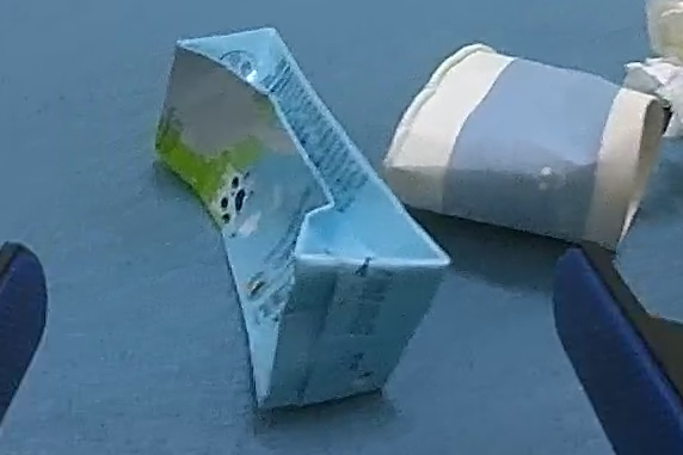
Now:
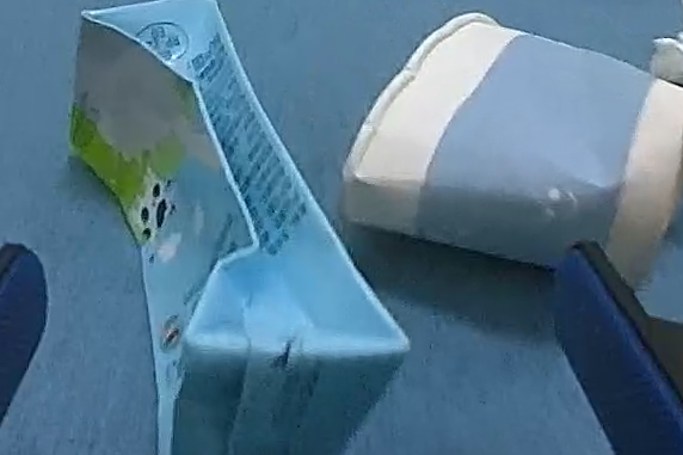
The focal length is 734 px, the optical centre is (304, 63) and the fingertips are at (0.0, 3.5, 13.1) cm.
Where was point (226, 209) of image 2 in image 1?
[303, 184]
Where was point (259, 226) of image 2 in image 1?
[332, 192]
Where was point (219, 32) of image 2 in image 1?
[283, 58]
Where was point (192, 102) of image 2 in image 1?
[269, 108]
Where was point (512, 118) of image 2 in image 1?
[512, 119]
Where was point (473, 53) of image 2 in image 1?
[479, 73]
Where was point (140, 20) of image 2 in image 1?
[220, 49]
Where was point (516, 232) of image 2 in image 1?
[518, 202]
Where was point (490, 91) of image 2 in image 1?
[493, 101]
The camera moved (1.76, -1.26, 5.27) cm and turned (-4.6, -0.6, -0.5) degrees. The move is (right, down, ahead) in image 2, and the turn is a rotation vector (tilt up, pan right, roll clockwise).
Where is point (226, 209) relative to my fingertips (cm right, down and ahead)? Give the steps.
Same point in image 1: (303, 184)
Lens distortion: small
Without the rotation = (303, 184) rotated by (4.6, 0.6, 0.5) degrees = (310, 124)
Disparity in y = 124 - 209 = -85 px
Pixels from centre = 124 - 63 = 61 px
Depth = (focal length * move down - pixels from centre * move ahead) / disparity = (734 * (-1.26) - 61 * 5.27) / (-85) = (-924.84 - 321.47) / (-85) = -1246.31 / (-85) = 14.7 cm
Right of the camera = (x - centre x) * depth / focal length = (226 - 304) * 14.7 / 734 = -1.6 cm
Down from the camera = (y - centre y) * depth / focal length = (209 - 63) * 14.7 / 734 = 2.9 cm
From the fingertips = (right, down, depth) - fingertips = (-1.6, 2.9, 14.7) - (0.0, 3.5, 13.1) = (-1.6, -0.6, 1.6) cm
Would closing now pinch that exact spot? no
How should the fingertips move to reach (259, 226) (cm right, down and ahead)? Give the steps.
Same point in image 1: (332, 192)
Lens distortion: small
Without the rotation = (332, 192) rotated by (4.6, 0.6, 0.5) degrees = (339, 132)
Disparity in y = 132 - 226 = -94 px
Pixels from centre = 132 - 63 = 69 px
Depth = (focal length * move down - pixels from centre * move ahead) / disparity = (734 * (-1.26) - 69 * 5.27) / (-94) = (-924.84 - 363.63) / (-94) = -1288.47 / (-94) = 13.7 cm
Right of the camera = (x - centre x) * depth / focal length = (259 - 304) * 13.7 / 734 = -0.8 cm
Down from the camera = (y - centre y) * depth / focal length = (226 - 63) * 13.7 / 734 = 3.0 cm
From the fingertips = (right, down, depth) - fingertips = (-0.8, 3.0, 13.7) - (0.0, 3.5, 13.1) = (-0.8, -0.5, 0.6) cm
Would closing now pinch that exact spot? maybe
